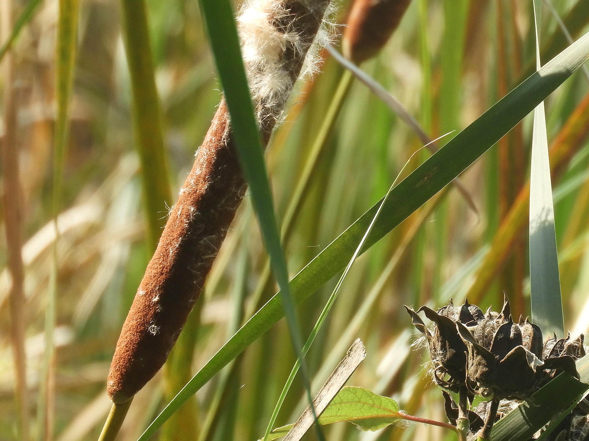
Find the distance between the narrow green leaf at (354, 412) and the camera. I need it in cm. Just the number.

31

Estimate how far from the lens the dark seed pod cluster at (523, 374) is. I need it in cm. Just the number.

27

